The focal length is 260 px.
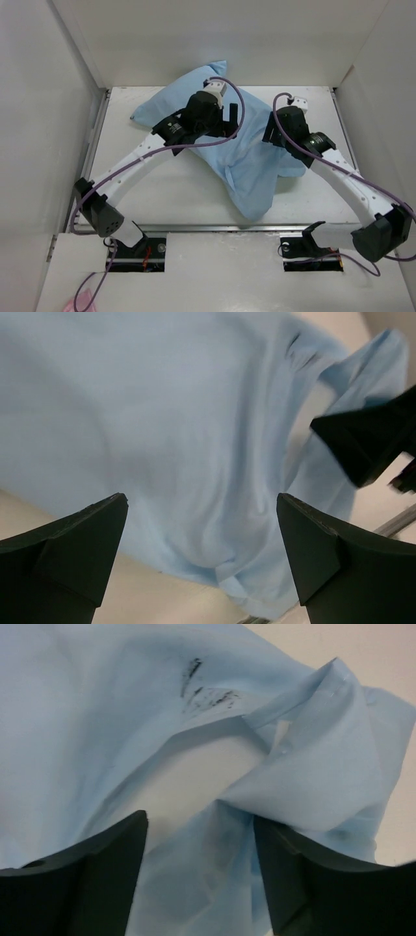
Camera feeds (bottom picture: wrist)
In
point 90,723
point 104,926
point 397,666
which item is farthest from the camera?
point 397,666

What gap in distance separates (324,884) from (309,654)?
36.4 cm

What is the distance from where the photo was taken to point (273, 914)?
0.347 ft

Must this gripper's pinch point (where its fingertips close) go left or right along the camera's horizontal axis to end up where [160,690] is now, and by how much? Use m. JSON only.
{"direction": "left", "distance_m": 0.035}

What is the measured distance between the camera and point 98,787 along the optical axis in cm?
21.3

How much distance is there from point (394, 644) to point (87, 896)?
1.404ft

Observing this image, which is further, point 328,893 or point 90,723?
point 90,723

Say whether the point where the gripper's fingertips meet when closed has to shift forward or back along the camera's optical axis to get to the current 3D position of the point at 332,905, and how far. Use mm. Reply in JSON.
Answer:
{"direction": "back", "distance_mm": 92}

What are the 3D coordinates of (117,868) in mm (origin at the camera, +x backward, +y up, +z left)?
(-100, -34, 36)

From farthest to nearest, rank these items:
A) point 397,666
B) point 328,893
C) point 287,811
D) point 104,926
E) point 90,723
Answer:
point 397,666 → point 90,723 → point 287,811 → point 104,926 → point 328,893

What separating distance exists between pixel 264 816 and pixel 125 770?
0.427 feet

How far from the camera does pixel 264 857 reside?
120 millimetres

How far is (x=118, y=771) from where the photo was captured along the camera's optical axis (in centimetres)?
21.1

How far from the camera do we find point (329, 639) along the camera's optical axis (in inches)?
13.41

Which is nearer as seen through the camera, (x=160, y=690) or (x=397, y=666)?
(x=160, y=690)

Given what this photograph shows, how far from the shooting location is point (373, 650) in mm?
331

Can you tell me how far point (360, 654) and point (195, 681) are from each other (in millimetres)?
253

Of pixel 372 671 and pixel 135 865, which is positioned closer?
pixel 135 865

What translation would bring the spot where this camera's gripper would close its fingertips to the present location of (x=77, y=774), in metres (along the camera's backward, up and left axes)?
(-0.065, 0.026, 0.106)

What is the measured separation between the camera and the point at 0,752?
0.215m

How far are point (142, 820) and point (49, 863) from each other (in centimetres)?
6.4

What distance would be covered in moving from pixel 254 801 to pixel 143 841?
63mm

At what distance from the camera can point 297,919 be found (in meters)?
0.077

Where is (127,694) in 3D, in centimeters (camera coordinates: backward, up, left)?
(-21.0, 7.2, 6.7)

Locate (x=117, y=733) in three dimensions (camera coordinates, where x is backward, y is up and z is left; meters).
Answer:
(-0.212, 0.040, 0.076)

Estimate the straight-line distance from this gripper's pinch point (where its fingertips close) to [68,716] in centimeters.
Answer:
14.7

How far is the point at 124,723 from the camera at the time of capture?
21.2 cm
